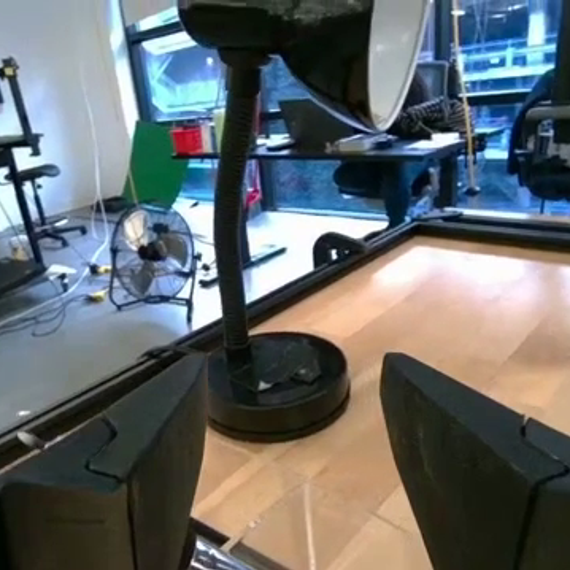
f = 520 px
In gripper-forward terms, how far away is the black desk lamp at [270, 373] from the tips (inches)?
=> 10.4 inches.
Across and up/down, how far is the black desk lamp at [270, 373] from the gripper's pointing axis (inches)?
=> 0.2 inches right, 5.7 inches down.
